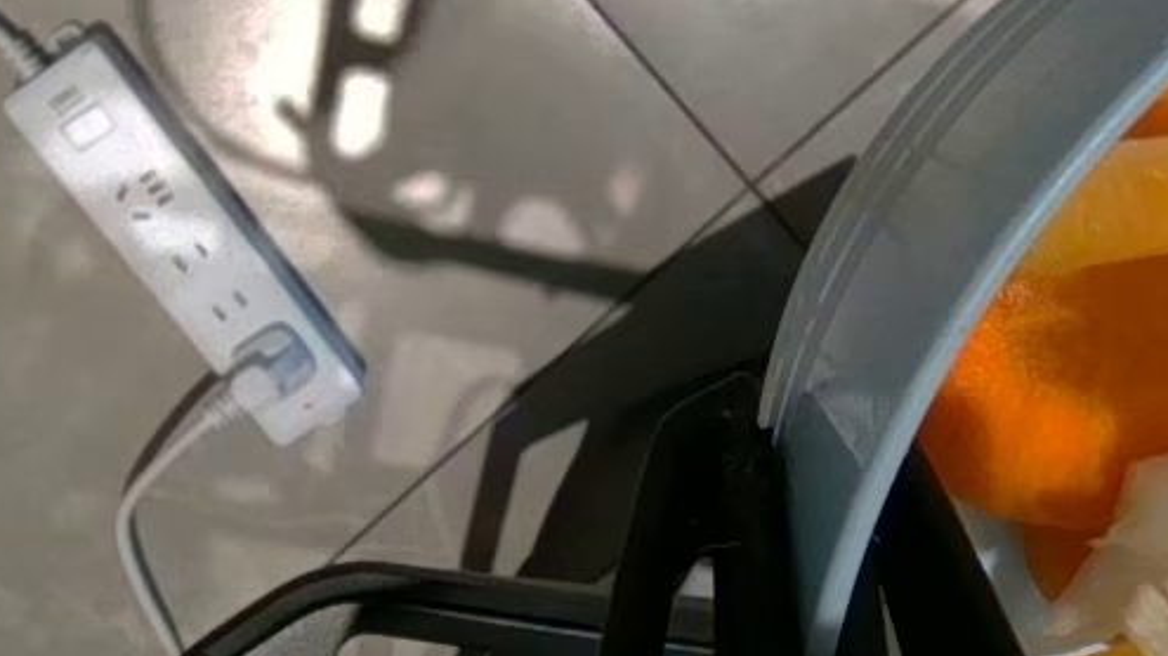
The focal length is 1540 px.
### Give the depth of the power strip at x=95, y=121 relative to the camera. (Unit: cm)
71.1 centimetres

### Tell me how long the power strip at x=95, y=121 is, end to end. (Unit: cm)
21.0 centimetres

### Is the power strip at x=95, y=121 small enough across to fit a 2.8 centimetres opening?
No

